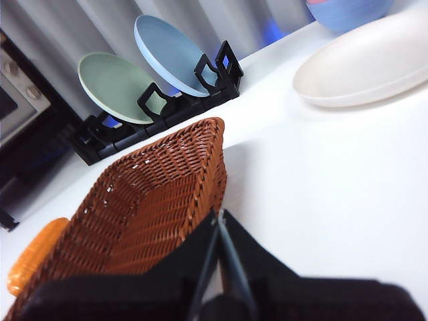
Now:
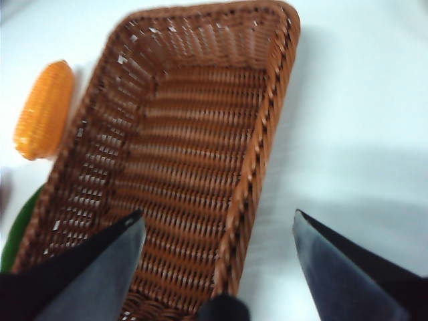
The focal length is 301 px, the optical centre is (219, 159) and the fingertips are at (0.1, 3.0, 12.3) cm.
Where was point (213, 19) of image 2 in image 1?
[172, 143]
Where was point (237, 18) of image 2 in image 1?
[187, 137]
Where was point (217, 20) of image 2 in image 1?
[175, 143]
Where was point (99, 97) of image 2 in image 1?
[88, 213]
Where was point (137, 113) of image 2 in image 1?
[120, 226]
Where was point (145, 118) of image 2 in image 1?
[126, 227]
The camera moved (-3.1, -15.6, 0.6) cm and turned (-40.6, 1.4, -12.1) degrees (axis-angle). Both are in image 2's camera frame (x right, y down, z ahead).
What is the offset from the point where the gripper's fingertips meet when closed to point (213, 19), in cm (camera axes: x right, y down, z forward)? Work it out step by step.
Match in image 1: (172, 143)
Lens distortion: small
Without the rotation = (172, 143) rotated by (40.6, -1.4, 12.1) degrees = (180, -144)
Shift in y = -144 - 19 = -163 px
Pixels from centre = -144 - 159 = -303 px
Depth = (focal length × move down - pixels from centre × move ahead) / shift = (301 × (-15.6) - (-303) × 0.6) / (-163) = (-4695.6 - (-181.8)) / (-163) = -4513.8 / (-163) = 27.7 cm
Right of the camera = (x - centre x) × depth / focal length = (213 - 219) × 27.7 / 301 = -0.6 cm
Down from the camera = (y - centre y) × depth / focal length = (19 - 159) × 27.7 / 301 = -12.9 cm
From the fingertips = (right, down, depth) - fingertips = (-0.6, -12.9, 27.7) - (0.1, 3.0, 12.3) = (-0.7, -15.9, 15.4) cm
Would the fingertips close on that exact spot? no
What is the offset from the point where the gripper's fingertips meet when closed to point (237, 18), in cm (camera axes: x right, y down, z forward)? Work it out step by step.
Match in image 1: (187, 137)
Lens distortion: small
Without the rotation = (187, 137) rotated by (40.6, -1.4, 12.1) degrees = (202, -150)
Shift in y = -150 - 18 = -168 px
Pixels from centre = -150 - 159 = -309 px
Depth = (focal length × move down - pixels from centre × move ahead) / shift = (301 × (-15.6) - (-309) × 0.6) / (-168) = (-4695.6 - (-185.4)) / (-168) = -4510.2 / (-168) = 26.8 cm
Right of the camera = (x - centre x) × depth / focal length = (237 - 219) × 26.8 / 301 = 1.6 cm
Down from the camera = (y - centre y) × depth / focal length = (18 - 159) × 26.8 / 301 = -12.6 cm
From the fingertips = (right, down, depth) - fingertips = (1.6, -12.6, 26.8) - (0.1, 3.0, 12.3) = (1.5, -15.6, 14.5) cm
Would the fingertips close on that exact spot? no
